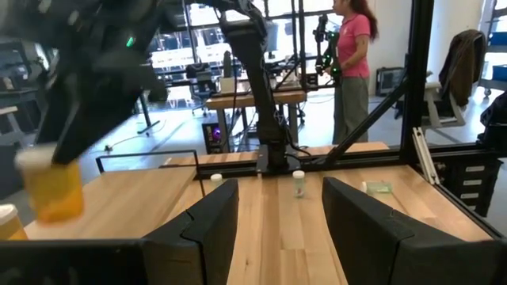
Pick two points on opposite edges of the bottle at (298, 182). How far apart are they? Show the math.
Physical span ≈ 6.8 cm
Edge pixels: (298, 170), (298, 197)
Apparent span = 197 - 170 = 27 px
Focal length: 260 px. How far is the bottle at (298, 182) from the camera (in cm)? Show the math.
Distance = focal length · physical span / apparent span = 260 · 6.8 / 27 = 65.5 cm
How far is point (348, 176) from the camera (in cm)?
68.7
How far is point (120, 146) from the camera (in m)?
3.51
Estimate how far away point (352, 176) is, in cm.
68.9
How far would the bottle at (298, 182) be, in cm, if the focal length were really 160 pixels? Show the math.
Distance = focal length · physical span / apparent span = 160 · 6.8 / 27 = 40.3 cm
